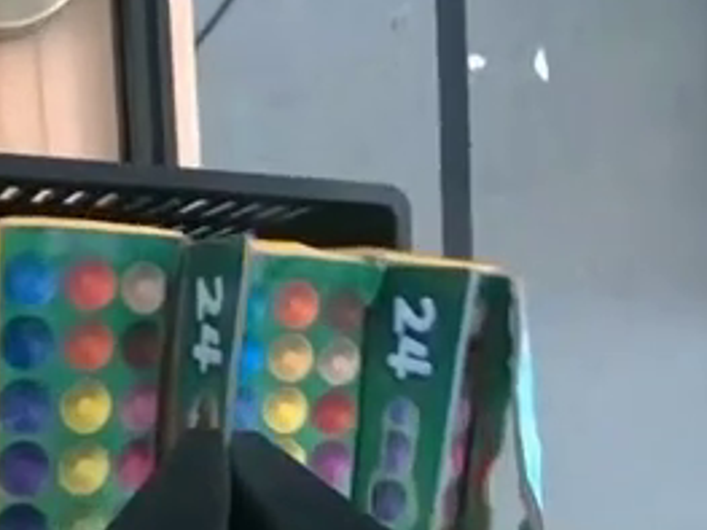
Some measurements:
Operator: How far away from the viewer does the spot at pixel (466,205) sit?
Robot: Close to 167.5 cm.
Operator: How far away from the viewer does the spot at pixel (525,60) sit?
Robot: Close to 177.8 cm.
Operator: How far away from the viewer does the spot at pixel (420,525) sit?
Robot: Close to 13.5 cm.
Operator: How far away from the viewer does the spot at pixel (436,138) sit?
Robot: Close to 163.2 cm.
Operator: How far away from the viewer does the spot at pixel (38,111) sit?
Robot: Close to 35.8 cm.
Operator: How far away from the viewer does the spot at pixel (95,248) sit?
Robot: Close to 11.5 cm.
